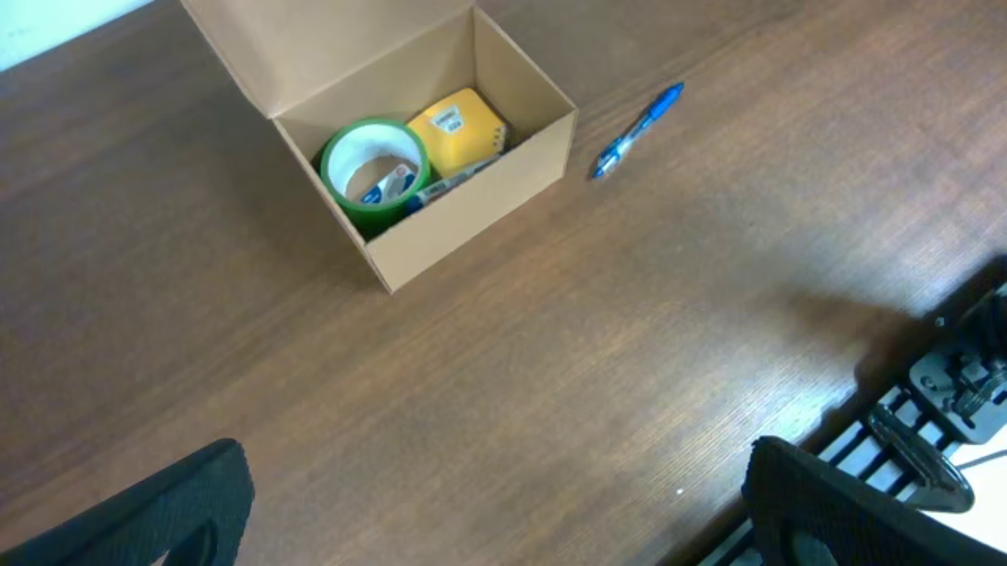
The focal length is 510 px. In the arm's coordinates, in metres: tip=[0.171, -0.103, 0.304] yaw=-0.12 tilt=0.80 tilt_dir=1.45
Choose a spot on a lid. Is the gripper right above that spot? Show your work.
Lid: at (291, 44)
Where the gripper would land: (500, 466)
Error right in the picture ~ -0.162 m
Error up in the picture ~ 0.303 m
Picture right, in the arm's axes = (cos(yaw), sin(yaw)) = (cos(-0.12), sin(-0.12)) = (0.993, -0.120)
Picture up, in the arm's axes = (-sin(yaw), cos(yaw)) = (0.120, 0.993)
Move = error right * picture right + error up * picture up = -0.162 * (0.993, -0.120) + 0.303 * (0.120, 0.993) = (-0.125, 0.320) m
Target = tip + move = (0.171, -0.103) + (-0.125, 0.320) = (0.046, 0.217) m
Length of the move = sqrt((-0.125)**2 + 0.320**2) = 0.344 m
Lined up (within 0.02 m)? 0.344 >= 0.02, so no
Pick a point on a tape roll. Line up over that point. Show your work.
Tape roll: at (375, 139)
Where the gripper would land: (500, 466)
Error right in the picture ~ -0.114 m
Error up in the picture ~ 0.273 m
Picture right, in the arm's axes = (cos(yaw), sin(yaw)) = (cos(-0.12), sin(-0.12)) = (0.993, -0.120)
Picture up, in the arm's axes = (-sin(yaw), cos(yaw)) = (0.120, 0.993)
Move = error right * picture right + error up * picture up = -0.114 * (0.993, -0.120) + 0.273 * (0.120, 0.993) = (-0.080, 0.285) m
Target = tip + move = (0.171, -0.103) + (-0.080, 0.285) = (0.091, 0.182) m
Length of the move = sqrt((-0.080)**2 + 0.285**2) = 0.296 m
Lined up to begin with (within 0.02 m)? 0.296 >= 0.02, so no
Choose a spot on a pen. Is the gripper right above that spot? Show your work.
Pen: at (620, 147)
Where the gripper would land: (500, 466)
Error right in the picture ~ 0.111 m
Error up in the picture ~ 0.283 m
Picture right, in the arm's axes = (cos(yaw), sin(yaw)) = (cos(-0.12), sin(-0.12)) = (0.993, -0.120)
Picture up, in the arm's axes = (-sin(yaw), cos(yaw)) = (0.120, 0.993)
Move = error right * picture right + error up * picture up = 0.111 * (0.993, -0.120) + 0.283 * (0.120, 0.993) = (0.144, 0.268) m
Target = tip + move = (0.171, -0.103) + (0.144, 0.268) = (0.315, 0.165) m
Length of the move = sqrt(0.144**2 + 0.268**2) = 0.304 m
Lined up (within 0.02 m)? 0.304 >= 0.02, so no
